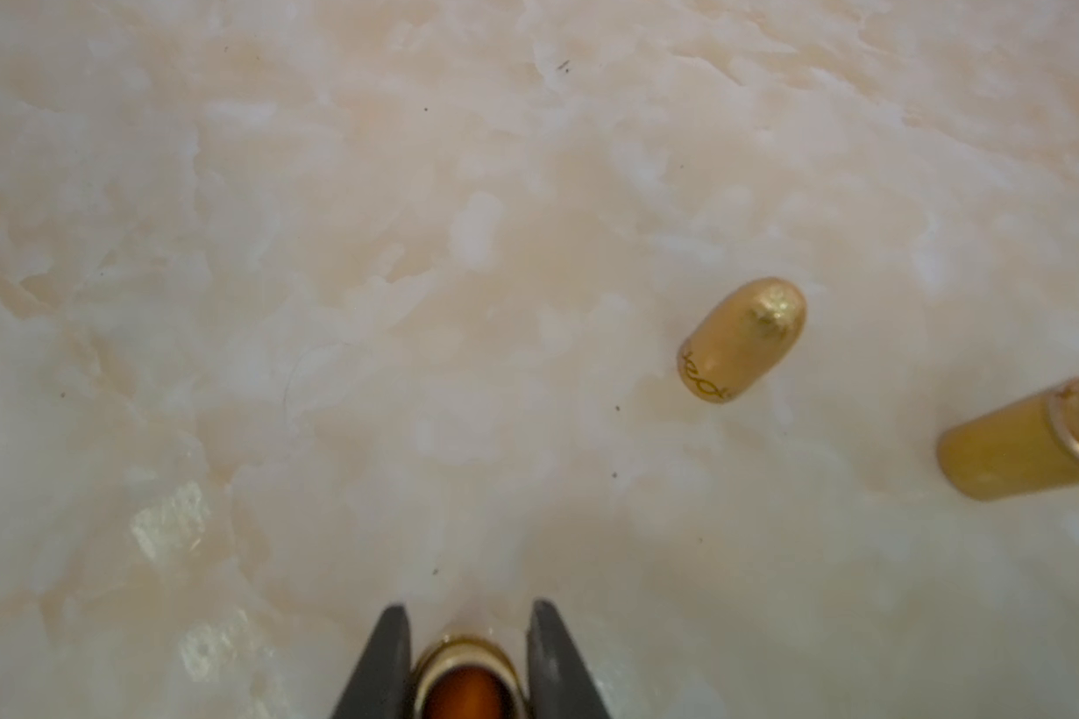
Input: teleop here, will the loose bullet-shaped gold cap fit between the pads at 8 millimeters open?
Output: Nope
Input: Which one is less deep in the scene, the loose bullet-shaped gold cap or the bench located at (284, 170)?
Output: The loose bullet-shaped gold cap
Input: For this image, determine the depth of the lipstick. In millimetres, please. No need to be exact.
Output: ~85 millimeters
Input: If you measured the loose bullet-shaped gold cap with a tape, what would you get along its longest side in millimetres? No need to be exact.
Output: ~37 millimeters
